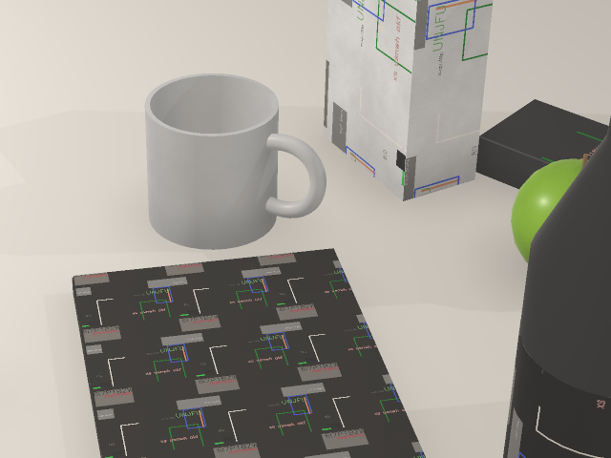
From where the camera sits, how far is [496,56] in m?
1.13

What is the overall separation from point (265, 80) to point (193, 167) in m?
0.23

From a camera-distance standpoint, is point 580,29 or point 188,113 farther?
point 580,29

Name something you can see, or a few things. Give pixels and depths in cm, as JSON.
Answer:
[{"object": "mug", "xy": [220, 169], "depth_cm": 86.5}]

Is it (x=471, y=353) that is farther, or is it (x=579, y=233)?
(x=471, y=353)

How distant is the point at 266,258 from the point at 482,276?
128mm

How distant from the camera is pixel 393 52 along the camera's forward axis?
2.981 feet

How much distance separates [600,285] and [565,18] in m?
0.69

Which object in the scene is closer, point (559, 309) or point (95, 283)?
point (559, 309)

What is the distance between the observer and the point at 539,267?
1.807ft

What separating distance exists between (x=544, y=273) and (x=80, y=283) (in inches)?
14.28

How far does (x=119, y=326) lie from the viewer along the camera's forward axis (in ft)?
2.65

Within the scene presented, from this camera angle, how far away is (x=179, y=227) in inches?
35.10

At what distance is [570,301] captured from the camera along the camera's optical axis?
1.763 feet

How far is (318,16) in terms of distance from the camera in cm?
117.8

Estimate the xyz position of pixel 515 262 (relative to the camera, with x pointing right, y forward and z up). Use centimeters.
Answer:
(12.5, 89.1, -2.0)

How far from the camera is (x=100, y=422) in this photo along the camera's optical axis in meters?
0.74

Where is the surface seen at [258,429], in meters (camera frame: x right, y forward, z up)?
(-0.023, 0.738, -0.099)
